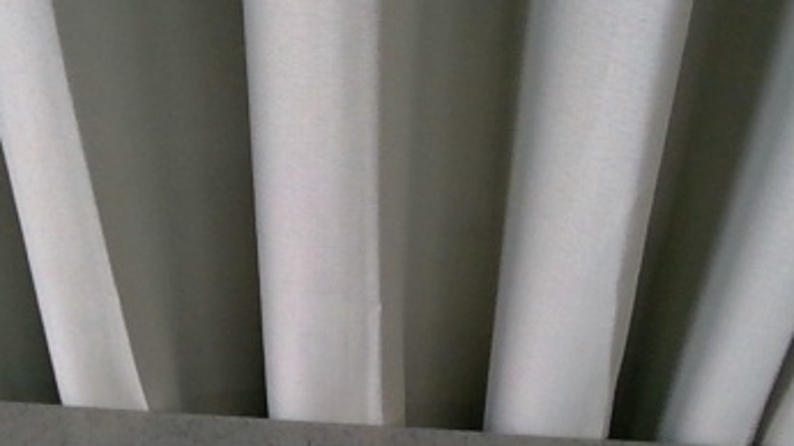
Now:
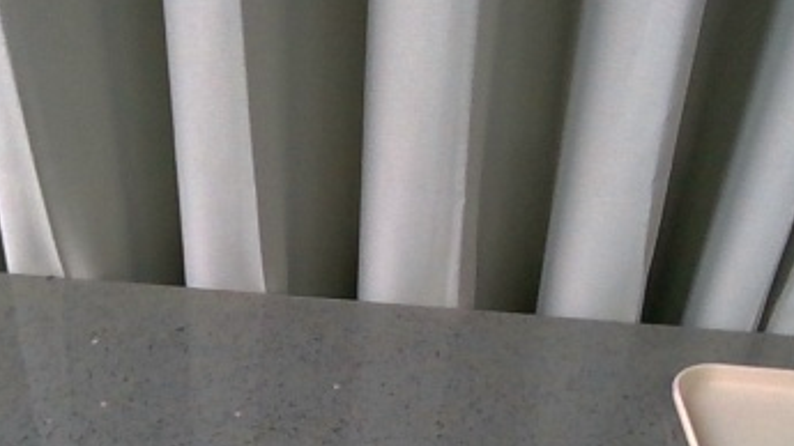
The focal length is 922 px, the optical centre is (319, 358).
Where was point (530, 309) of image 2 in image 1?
[475, 424]
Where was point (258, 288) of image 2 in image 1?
[140, 407]
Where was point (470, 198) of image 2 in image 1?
[389, 303]
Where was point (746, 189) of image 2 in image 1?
[736, 287]
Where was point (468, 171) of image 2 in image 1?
[383, 273]
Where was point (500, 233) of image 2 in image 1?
[433, 334]
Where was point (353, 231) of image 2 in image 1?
[255, 330]
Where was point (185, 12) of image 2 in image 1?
[2, 89]
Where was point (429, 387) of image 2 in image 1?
out of view
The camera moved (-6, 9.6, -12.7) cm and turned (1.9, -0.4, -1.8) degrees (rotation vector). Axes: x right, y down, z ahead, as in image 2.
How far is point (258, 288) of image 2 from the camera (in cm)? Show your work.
Same point in image 1: (140, 407)
Lens distortion: small
Corrected for the turn = (140, 407) rotated by (-1.9, 0.4, 1.8) degrees = (144, 432)
Parallax in y = 432 − 288 = 144 px
Pixels from centre = 432 − 358 = 74 px
Depth = (focal length × move down − pixels from centre × move ahead) / parallax = (922 × 9.6 − 74 × (-12.7)) / 144 = (8851.2 − (-939.8)) / 144 = 9791 / 144 = 68.0 cm
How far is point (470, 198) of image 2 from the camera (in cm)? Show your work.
Same point in image 1: (389, 303)
Lens distortion: small
Corrected for the turn = (389, 303) rotated by (-1.9, 0.4, 1.8) degrees = (397, 336)
Parallax in y = 336 − 198 = 138 px
Pixels from centre = 336 − 358 = -22 px
Depth = (focal length × move down − pixels from centre × move ahead) / parallax = (922 × 9.6 − (-22) × (-12.7)) / 138 = (8851.2 − 279.4) / 138 = 8571.8 / 138 = 62.1 cm
